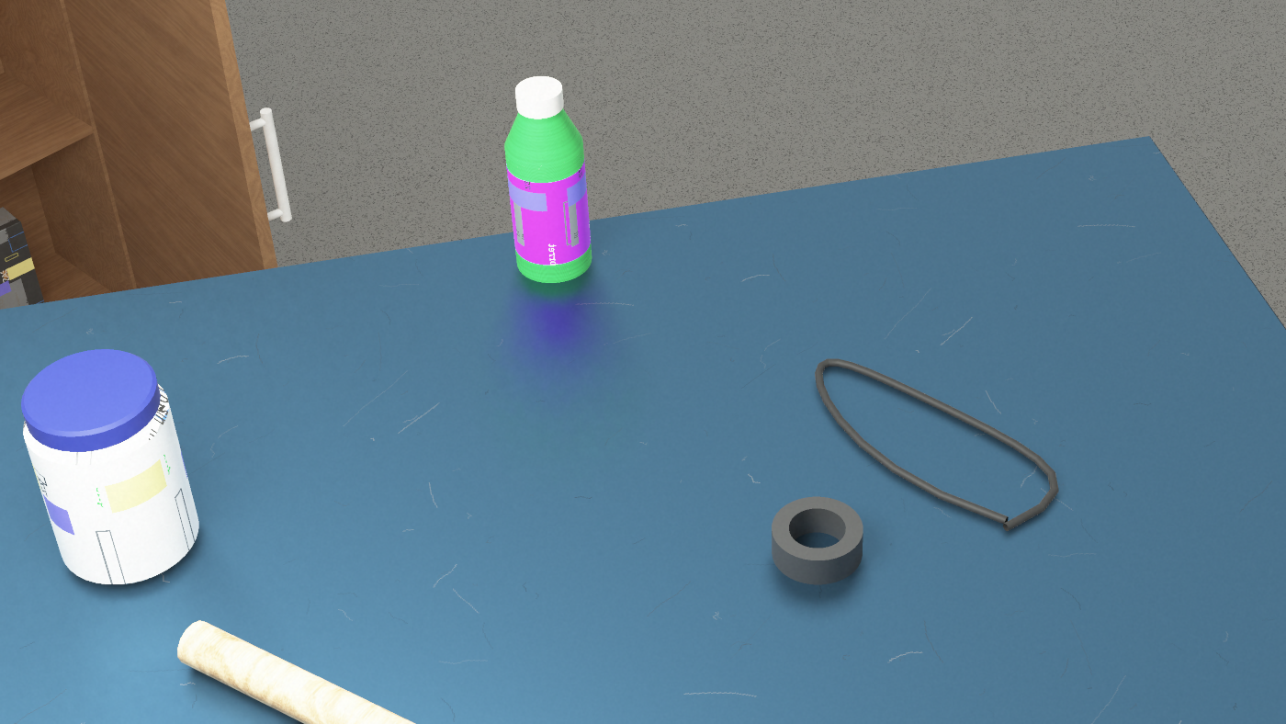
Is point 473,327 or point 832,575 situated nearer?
point 832,575

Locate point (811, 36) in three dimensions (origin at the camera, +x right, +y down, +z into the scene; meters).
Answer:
(0.275, -0.532, 3.368)

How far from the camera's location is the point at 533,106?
1303mm

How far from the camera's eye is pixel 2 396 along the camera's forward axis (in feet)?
4.31

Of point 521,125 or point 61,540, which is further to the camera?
point 521,125

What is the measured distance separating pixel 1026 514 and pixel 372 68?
92.08 inches

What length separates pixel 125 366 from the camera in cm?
114.4

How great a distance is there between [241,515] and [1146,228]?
0.63 metres

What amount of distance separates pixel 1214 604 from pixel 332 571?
493mm

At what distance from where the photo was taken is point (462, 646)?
3.706 ft

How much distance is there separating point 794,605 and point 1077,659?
0.16 m

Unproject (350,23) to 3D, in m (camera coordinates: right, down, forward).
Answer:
(-0.492, -0.569, 3.469)

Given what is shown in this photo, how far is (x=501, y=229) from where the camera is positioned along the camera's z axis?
2993mm

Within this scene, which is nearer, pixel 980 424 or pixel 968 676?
pixel 968 676

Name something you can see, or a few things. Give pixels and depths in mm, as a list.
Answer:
- bottle [547,186]: 1329 mm

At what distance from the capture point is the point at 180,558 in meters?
1.18

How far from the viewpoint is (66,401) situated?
1.12 metres

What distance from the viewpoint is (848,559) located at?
45.20 inches
